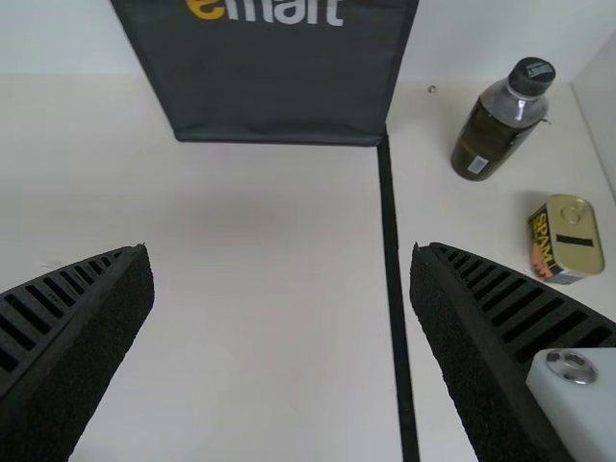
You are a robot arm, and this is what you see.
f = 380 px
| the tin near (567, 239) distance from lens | 429mm |
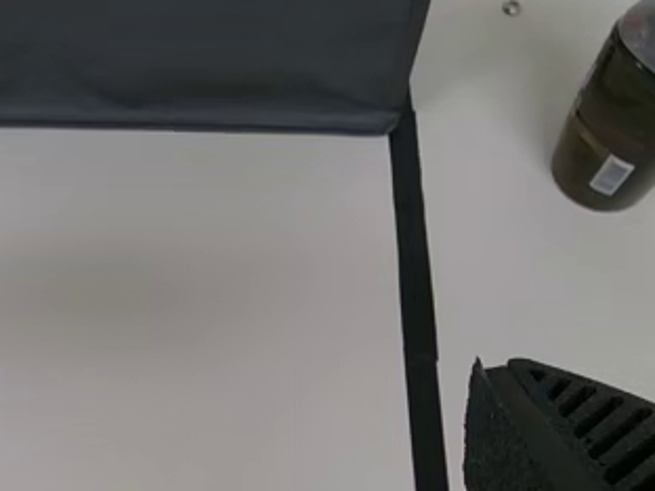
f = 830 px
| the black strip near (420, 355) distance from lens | 475mm |
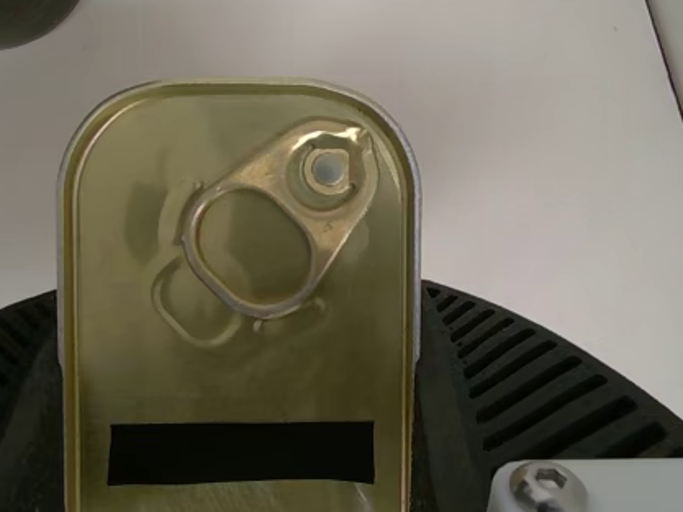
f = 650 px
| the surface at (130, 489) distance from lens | 92mm |
